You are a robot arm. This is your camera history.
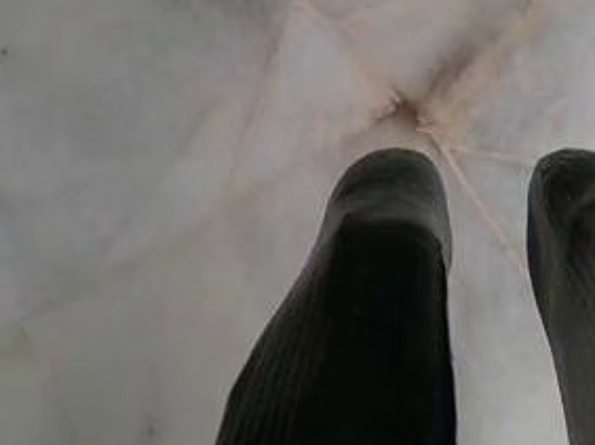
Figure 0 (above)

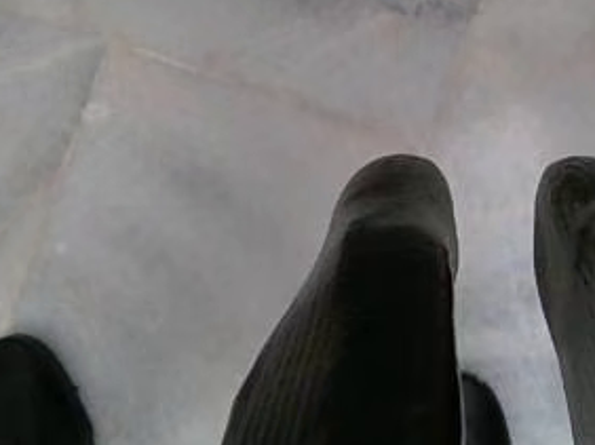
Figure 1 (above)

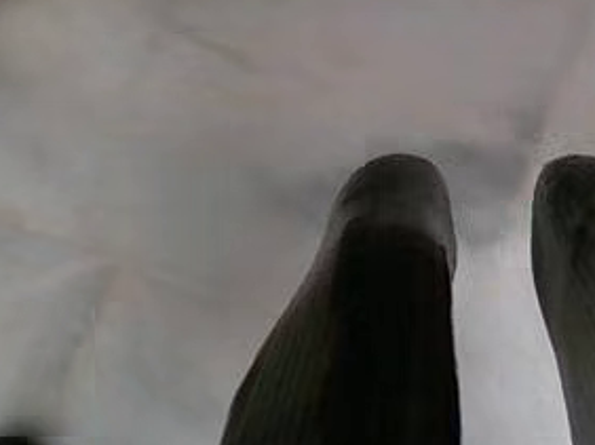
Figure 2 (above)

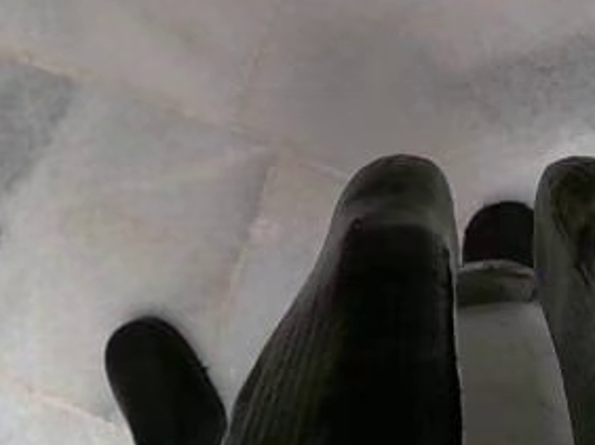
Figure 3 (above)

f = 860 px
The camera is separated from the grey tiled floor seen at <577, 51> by 23.7 in.
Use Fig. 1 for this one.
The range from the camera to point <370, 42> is 26.8 in.
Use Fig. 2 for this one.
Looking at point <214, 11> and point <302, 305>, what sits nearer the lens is point <302, 305>.
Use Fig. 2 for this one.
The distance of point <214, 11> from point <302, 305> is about 27.3 in.
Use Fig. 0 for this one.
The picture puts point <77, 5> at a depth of 31.2 in.
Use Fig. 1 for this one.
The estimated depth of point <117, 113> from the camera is 28.0 in.
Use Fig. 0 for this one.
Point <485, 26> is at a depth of 27.4 in.
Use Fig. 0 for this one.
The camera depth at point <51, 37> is 31.1 in.
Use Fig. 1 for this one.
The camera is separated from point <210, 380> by 26.8 in.
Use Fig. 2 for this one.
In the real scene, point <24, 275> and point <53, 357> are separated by 2.8 in, point to point.
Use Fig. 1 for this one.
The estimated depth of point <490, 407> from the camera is 25.4 in.
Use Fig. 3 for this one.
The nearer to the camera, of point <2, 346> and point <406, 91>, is point <406, 91>.
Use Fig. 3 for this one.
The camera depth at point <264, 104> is 26.4 in.
